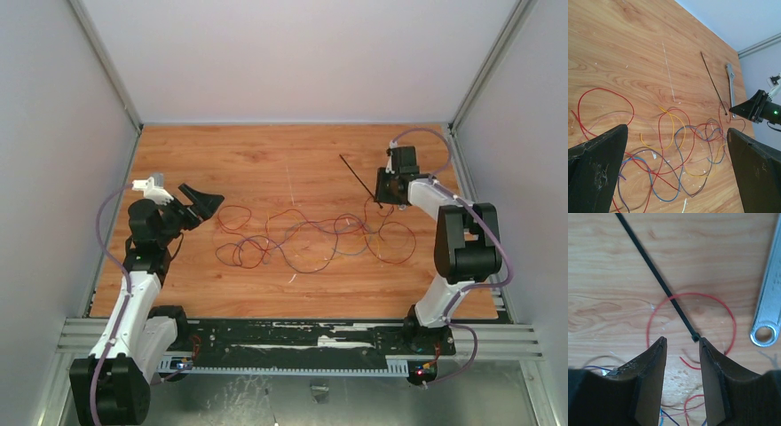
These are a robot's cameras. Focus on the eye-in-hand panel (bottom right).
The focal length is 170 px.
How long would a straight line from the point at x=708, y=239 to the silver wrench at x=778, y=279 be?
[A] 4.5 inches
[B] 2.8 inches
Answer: [B]
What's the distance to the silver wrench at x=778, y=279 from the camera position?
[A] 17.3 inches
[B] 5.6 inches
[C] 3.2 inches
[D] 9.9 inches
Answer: [B]
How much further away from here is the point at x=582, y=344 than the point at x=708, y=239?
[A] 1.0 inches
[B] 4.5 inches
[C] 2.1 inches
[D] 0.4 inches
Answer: [C]
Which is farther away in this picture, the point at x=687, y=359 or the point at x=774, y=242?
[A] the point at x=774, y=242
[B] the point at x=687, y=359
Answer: [B]
